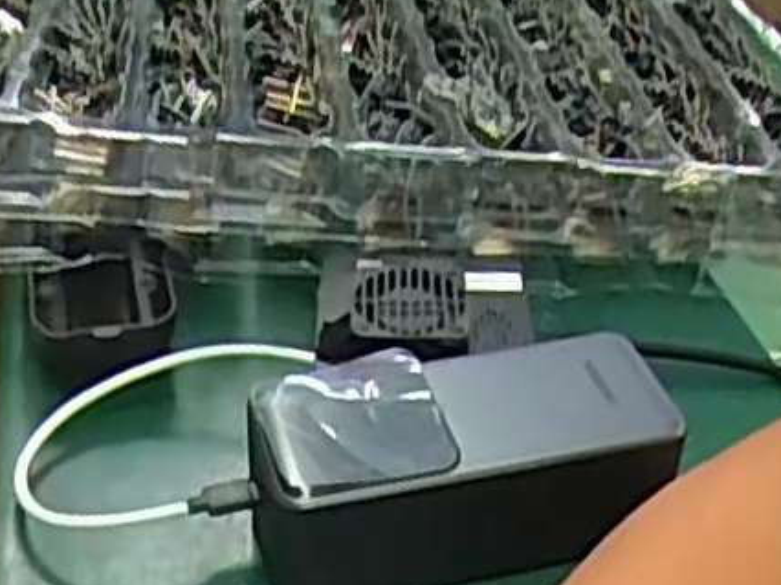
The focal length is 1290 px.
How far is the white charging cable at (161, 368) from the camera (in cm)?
43.6
